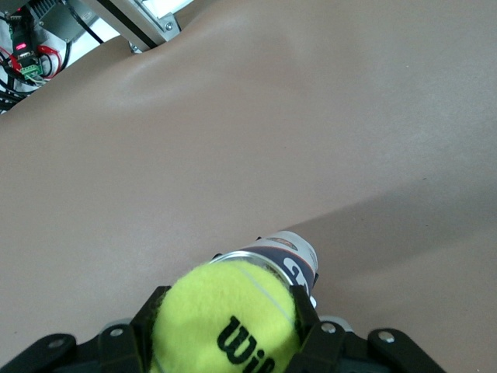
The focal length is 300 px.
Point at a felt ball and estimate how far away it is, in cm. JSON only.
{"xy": [225, 320], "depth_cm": 11.0}
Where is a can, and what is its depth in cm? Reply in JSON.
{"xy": [282, 252], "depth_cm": 19.3}
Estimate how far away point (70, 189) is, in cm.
45.2
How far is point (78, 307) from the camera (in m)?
0.442
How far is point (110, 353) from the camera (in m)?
0.095
